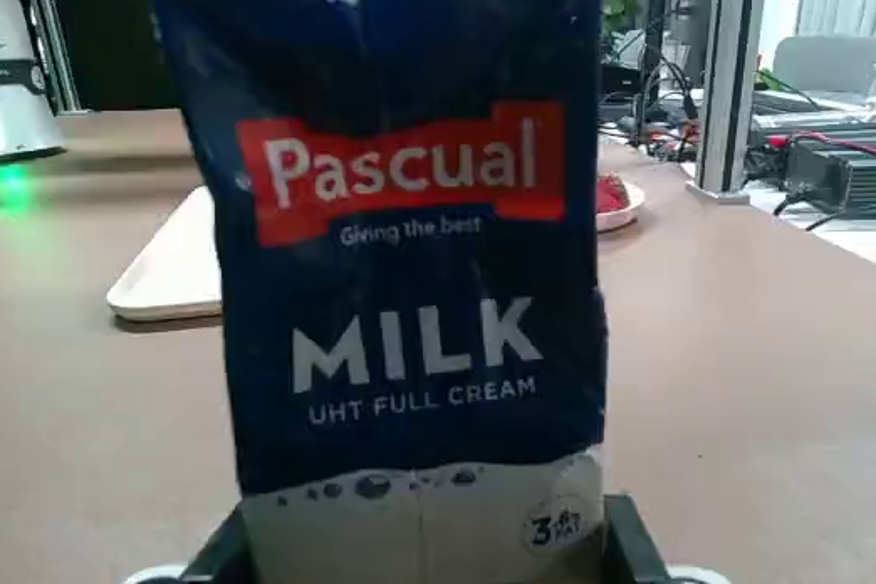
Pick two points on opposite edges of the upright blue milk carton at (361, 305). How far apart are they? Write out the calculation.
Real size ≈ 6.3 cm
Edge pixels: (223, 310), (601, 298)
Apparent size = sqrt((601 - 223)^2 + (310 - 298)^2) = 378 px
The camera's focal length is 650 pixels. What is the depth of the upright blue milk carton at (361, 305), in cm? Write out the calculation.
Depth = focal length * real size / apparent size = 650 * 6.3 / 378 = 10.8 cm
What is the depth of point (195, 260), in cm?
54.1
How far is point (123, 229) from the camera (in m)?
0.66
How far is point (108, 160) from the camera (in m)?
1.00
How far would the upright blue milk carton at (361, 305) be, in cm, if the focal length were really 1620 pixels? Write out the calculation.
Depth = focal length * real size / apparent size = 1620 * 6.3 / 378 = 27.0 cm
